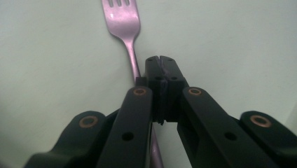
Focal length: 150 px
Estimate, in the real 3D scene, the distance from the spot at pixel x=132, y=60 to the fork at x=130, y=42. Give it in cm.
1.3

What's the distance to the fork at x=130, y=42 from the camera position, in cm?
10.8

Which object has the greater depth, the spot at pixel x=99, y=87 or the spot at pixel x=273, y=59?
spot at pixel x=273, y=59

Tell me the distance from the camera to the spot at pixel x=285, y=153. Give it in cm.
4.8

